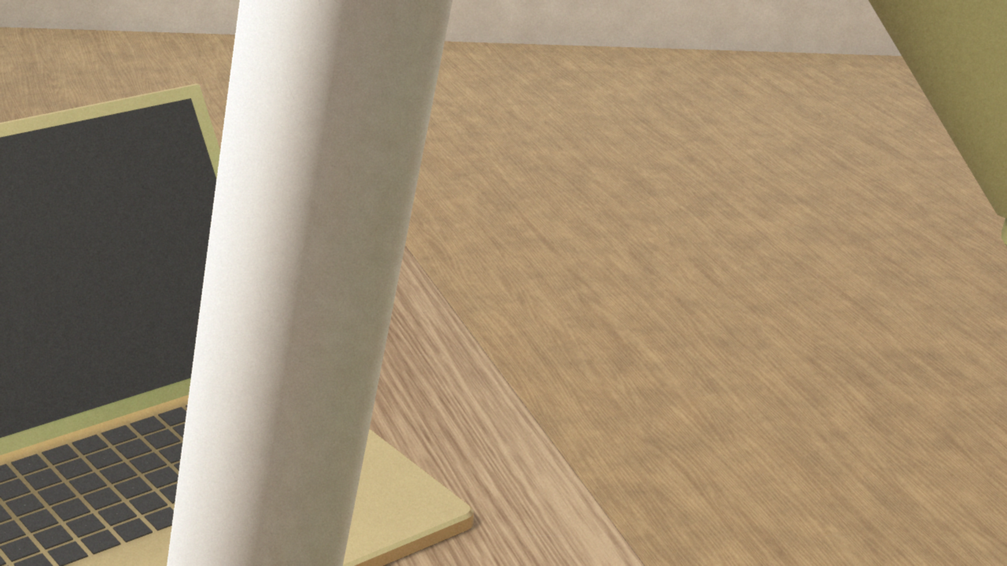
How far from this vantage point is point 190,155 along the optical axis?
41.00 inches

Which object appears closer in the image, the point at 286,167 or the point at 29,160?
the point at 286,167

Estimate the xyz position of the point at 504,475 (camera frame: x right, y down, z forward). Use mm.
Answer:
(1, 116, 963)

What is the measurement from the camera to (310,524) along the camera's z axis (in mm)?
401

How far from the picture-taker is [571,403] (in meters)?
2.437

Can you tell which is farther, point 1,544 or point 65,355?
point 65,355

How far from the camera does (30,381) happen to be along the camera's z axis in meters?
0.960

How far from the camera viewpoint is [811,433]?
2.380m

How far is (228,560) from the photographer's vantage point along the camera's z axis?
40.2 cm

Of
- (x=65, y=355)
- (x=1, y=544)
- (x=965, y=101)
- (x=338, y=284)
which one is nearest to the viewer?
(x=965, y=101)

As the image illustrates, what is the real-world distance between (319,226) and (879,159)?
317.1 cm

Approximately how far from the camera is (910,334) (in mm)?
2678

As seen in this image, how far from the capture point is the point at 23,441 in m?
0.952

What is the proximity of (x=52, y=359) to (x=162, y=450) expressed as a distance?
91mm

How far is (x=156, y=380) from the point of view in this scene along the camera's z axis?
100.3 centimetres

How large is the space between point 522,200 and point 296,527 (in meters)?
2.754

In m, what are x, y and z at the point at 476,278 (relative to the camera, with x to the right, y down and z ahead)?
(-0.048, -0.008, 2.819)

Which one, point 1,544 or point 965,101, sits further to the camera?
point 1,544

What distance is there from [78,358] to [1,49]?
3116mm

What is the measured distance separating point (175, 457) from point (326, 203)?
0.623 m

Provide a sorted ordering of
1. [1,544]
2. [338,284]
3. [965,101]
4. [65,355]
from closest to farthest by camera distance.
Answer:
[965,101]
[338,284]
[1,544]
[65,355]

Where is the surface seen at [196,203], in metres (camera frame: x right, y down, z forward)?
(-0.200, -0.052, 1.038)

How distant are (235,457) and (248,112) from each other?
0.089 meters
